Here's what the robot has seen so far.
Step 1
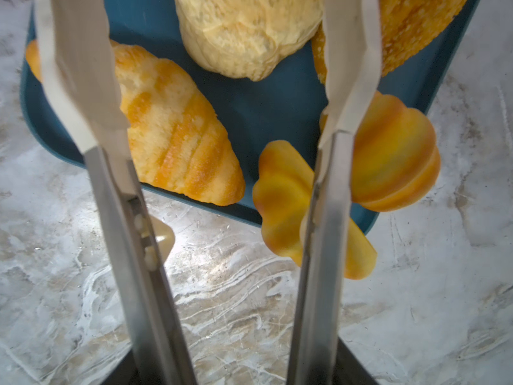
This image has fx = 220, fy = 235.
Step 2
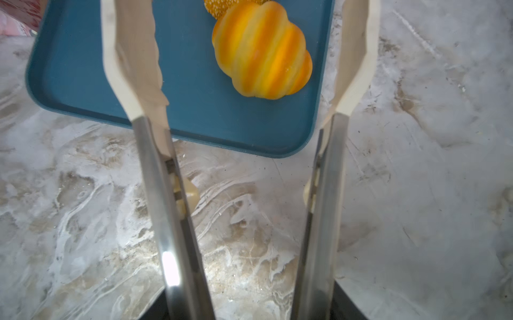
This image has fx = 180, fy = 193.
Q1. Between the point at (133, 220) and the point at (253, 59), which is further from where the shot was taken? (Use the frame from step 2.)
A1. The point at (133, 220)

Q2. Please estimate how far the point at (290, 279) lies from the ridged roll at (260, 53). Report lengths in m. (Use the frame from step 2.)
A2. 0.179 metres

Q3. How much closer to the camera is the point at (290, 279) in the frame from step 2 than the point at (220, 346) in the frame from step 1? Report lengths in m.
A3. 0.043 metres

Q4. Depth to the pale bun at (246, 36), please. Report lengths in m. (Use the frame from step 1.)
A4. 0.090 metres

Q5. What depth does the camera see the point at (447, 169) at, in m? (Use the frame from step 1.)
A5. 0.216 metres

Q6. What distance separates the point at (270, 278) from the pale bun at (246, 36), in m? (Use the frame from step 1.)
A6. 0.176 metres

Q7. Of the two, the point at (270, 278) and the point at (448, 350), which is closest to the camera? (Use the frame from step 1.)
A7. The point at (270, 278)

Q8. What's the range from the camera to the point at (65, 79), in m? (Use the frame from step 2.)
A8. 0.174 metres

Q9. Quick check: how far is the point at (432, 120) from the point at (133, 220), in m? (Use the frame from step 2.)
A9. 0.306 metres

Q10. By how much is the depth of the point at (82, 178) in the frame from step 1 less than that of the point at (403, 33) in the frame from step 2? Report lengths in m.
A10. 0.042 metres

